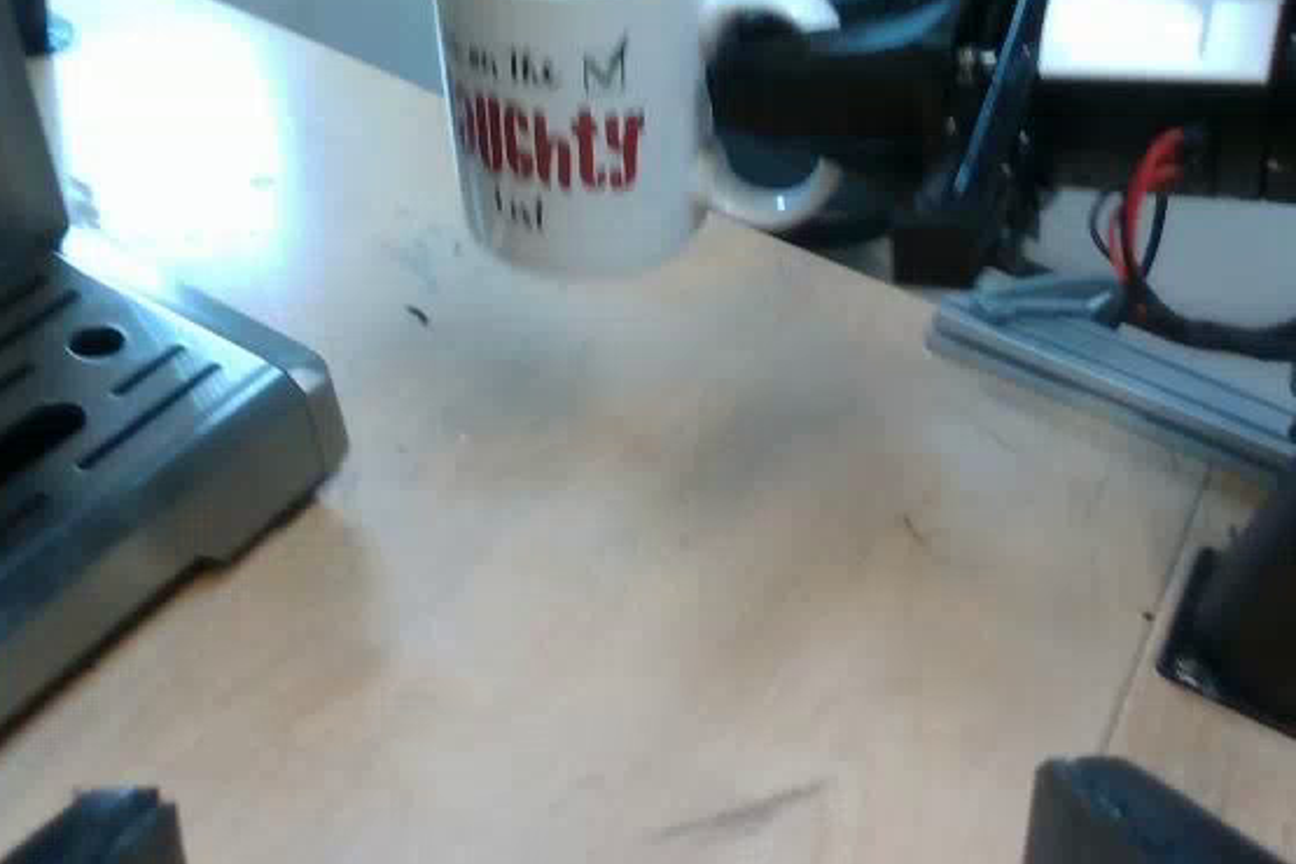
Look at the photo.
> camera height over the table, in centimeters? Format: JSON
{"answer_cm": 38.1}
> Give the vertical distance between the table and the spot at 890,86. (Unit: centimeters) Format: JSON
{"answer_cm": 21.3}
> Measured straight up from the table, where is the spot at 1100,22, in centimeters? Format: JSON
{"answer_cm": 23.7}
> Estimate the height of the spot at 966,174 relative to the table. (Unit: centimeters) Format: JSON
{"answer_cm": 21.5}
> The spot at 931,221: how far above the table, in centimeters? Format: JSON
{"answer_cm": 20.8}
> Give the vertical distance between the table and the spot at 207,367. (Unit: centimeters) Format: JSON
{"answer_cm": 5.7}
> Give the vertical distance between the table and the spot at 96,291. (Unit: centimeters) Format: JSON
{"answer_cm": 5.7}
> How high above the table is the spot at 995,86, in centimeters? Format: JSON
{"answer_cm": 22.4}
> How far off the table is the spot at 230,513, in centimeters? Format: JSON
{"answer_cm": 2.8}
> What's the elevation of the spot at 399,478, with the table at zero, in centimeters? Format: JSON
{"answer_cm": 0.0}
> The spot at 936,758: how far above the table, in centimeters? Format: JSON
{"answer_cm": 0.0}
